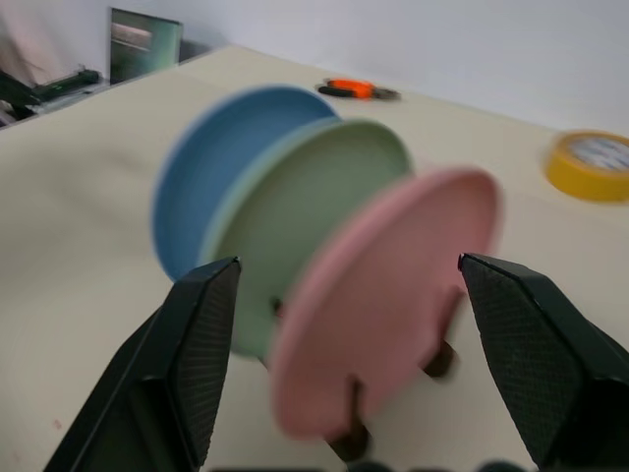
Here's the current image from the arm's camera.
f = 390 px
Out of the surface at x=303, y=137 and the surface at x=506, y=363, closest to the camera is the surface at x=506, y=363.
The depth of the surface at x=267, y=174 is 20 cm.
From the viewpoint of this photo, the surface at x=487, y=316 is 9 cm away.
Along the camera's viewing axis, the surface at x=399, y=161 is 26 cm out.
